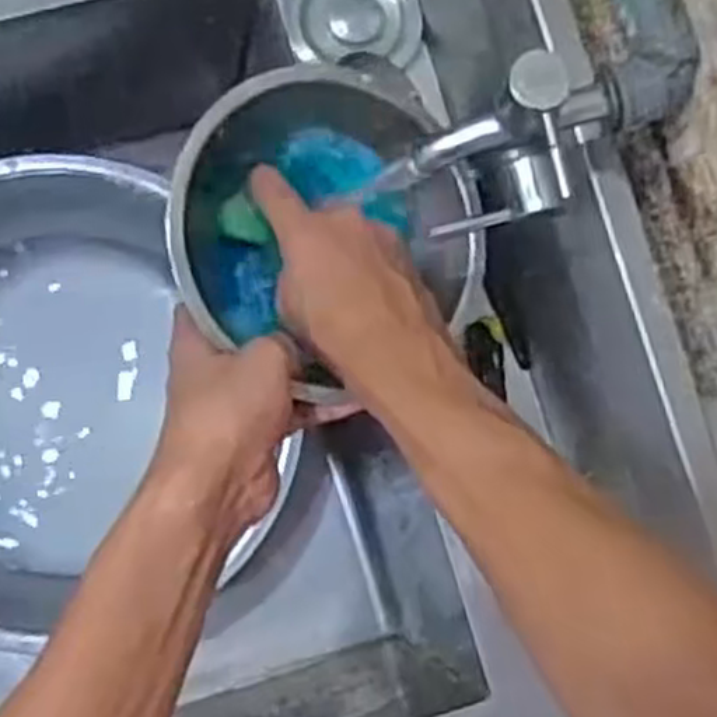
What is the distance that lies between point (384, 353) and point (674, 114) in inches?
7.75

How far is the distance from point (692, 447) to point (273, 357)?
0.224m

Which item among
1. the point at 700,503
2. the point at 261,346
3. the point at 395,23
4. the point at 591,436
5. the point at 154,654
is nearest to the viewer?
the point at 154,654

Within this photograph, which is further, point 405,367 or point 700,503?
point 700,503

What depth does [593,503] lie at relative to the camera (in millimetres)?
435

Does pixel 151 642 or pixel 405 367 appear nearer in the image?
pixel 151 642

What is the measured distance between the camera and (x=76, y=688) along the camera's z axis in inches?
16.10

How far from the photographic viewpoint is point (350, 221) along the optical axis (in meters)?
0.566

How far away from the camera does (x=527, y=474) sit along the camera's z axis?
1.452 feet

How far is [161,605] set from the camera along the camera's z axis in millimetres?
437

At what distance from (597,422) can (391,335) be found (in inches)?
6.90

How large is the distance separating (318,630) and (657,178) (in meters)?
0.546

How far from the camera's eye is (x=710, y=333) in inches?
22.68

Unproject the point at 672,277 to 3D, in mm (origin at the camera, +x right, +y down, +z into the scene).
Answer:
(170, -44, 591)

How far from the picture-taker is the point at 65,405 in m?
1.010

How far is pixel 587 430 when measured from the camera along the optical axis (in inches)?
25.30

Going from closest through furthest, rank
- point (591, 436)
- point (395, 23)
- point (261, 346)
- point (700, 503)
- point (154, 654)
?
point (154, 654), point (261, 346), point (700, 503), point (591, 436), point (395, 23)

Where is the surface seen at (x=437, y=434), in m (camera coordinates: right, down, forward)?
(0.034, 0.033, 0.469)

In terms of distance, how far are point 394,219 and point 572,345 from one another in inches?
4.96

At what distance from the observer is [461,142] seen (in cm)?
50.1

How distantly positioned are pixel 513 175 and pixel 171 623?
0.835ft

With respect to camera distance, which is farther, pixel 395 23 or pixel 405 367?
pixel 395 23

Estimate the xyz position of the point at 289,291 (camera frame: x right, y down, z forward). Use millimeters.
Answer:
(-37, -35, 565)
